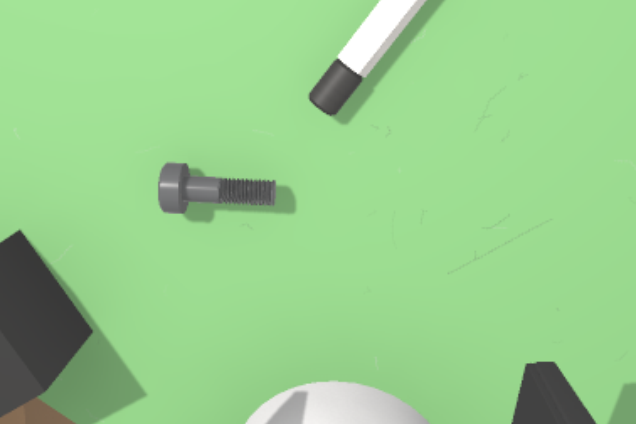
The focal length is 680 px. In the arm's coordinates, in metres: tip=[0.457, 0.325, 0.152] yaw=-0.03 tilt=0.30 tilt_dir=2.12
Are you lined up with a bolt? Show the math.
Bolt: at (209, 189)
Where the gripper would land: (293, 240)
Gap right in the image ≈ -0.024 m
Gap up in the image ≈ 0.019 m
Image right, in the arm's axes = (cos(yaw), sin(yaw)) = (cos(-0.03), sin(-0.03)) = (1.000, -0.030)
Image up, in the arm's axes = (-sin(yaw), cos(yaw)) = (0.030, 1.000)
Move = gap right × image right + gap up × image up = -0.024 × (1.000, -0.030) + 0.019 × (0.030, 1.000) = (-0.023, 0.020) m
Target = tip + move = (0.457, 0.325) + (-0.023, 0.020) = (0.434, 0.345) m
Distance to move = √((-0.023)² + 0.020²) = 0.030 m
Lined up (within 0.02 m)? 0.030 ≥ 0.02, so no
